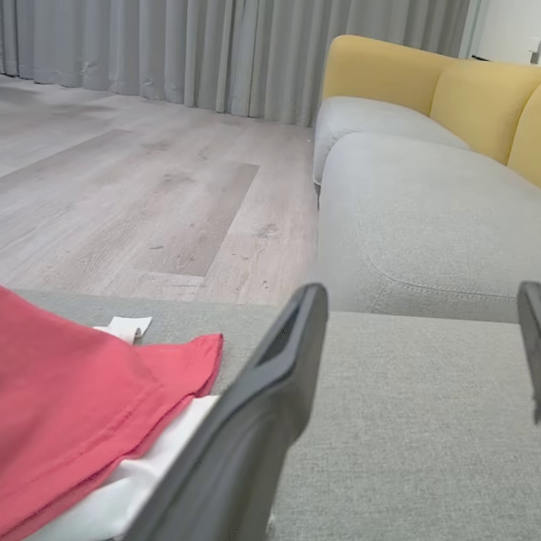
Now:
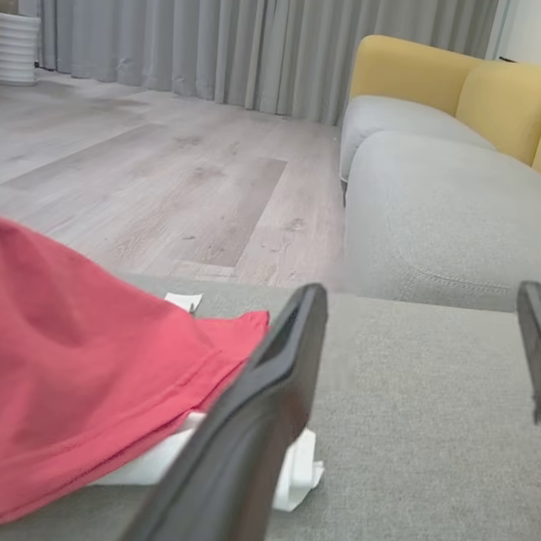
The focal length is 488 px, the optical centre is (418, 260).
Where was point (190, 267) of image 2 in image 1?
[157, 278]
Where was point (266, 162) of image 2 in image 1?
[237, 167]
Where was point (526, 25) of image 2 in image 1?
[498, 23]
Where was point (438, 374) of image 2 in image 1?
[405, 395]
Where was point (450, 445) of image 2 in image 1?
[416, 477]
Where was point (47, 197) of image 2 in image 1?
[6, 209]
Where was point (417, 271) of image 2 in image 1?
[389, 279]
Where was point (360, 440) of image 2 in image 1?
[317, 477]
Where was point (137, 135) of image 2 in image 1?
[103, 141]
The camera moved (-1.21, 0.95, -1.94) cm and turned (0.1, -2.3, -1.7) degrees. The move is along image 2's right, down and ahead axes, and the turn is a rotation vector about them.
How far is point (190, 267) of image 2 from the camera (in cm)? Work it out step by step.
In image 1: (157, 278)
Lens distortion: small
With the camera's turn undone = (157, 278) rotated by (-0.1, 2.3, 1.7) degrees = (181, 271)
Disparity in x = 181 − 190 = -9 px, too small to triangulate
Estimated depth ≈ 116.5 cm
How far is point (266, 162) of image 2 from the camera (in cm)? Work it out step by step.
In image 1: (237, 167)
Lens distortion: small
With the camera's turn undone = (237, 167) rotated by (-0.1, 2.3, 1.7) degrees = (262, 164)
Disparity in x = 262 − 266 = -4 px, too small to triangulate
Estimated depth ≈ 220.2 cm
